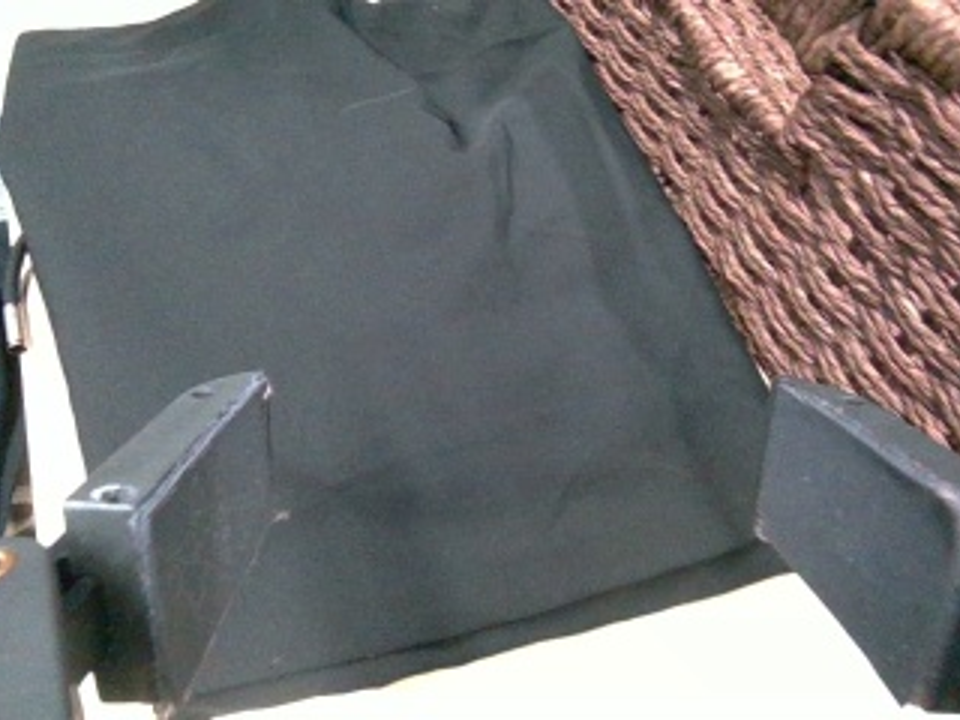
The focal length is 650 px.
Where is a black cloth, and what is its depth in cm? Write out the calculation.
Pixel: (337, 196)
Edges: (74, 394), (682, 228)
Apparent span = √((682 − 74)² + (394 − 228)²) = 630 px
True span ≈ 20.8 cm
Depth = focal length × true span / apparent span = 650 × 20.8 / 630 = 21.5 cm
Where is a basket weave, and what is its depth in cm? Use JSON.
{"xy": [859, 127], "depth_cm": 16.3}
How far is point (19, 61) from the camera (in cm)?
25.3
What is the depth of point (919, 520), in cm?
6.9
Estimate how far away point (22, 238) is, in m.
0.23
